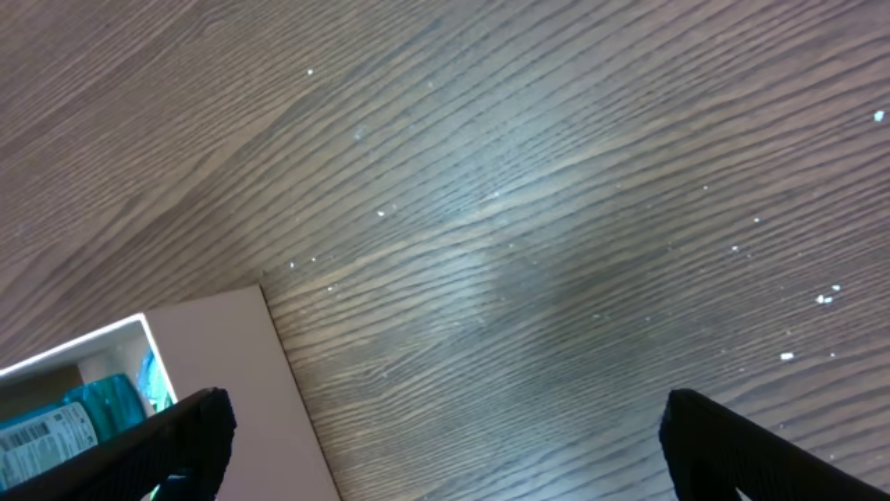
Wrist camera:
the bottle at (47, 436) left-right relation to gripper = left
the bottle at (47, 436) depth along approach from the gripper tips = 14.0 cm
